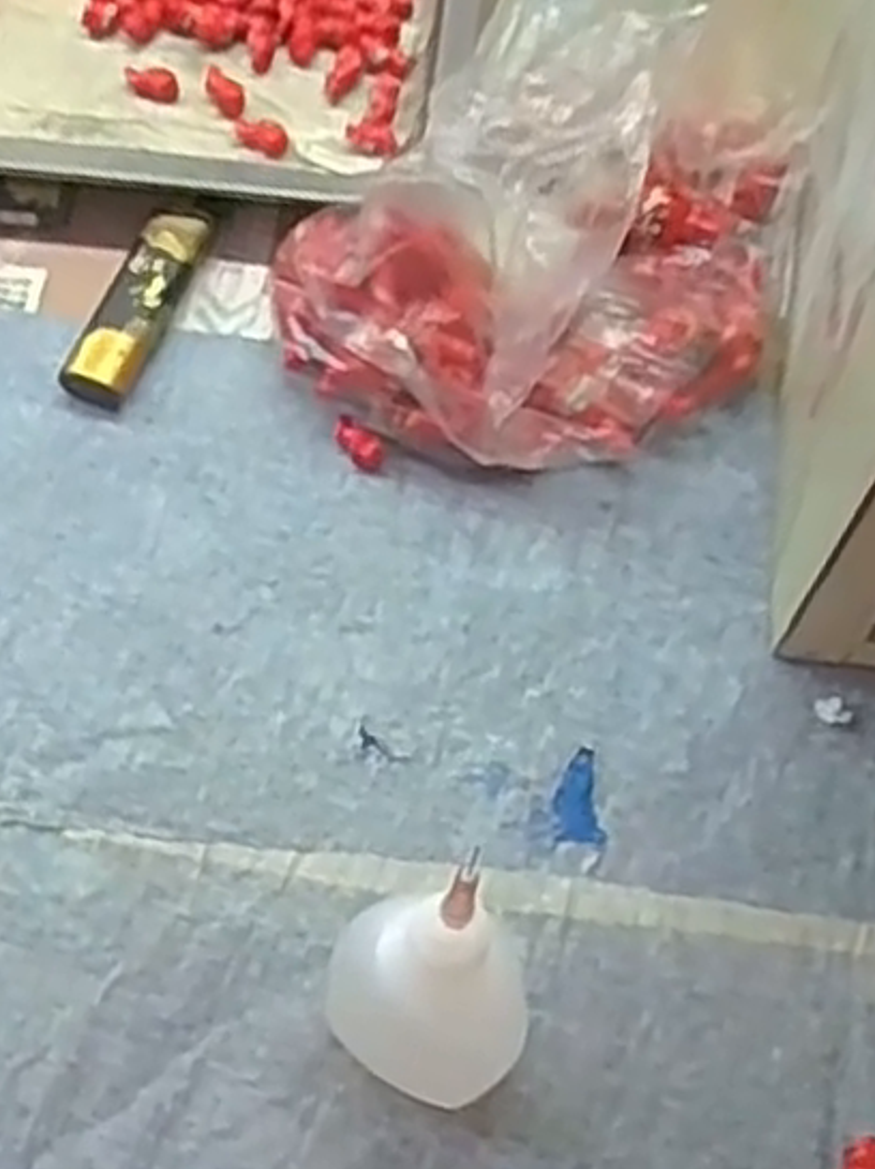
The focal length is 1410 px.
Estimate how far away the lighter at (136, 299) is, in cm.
41.3
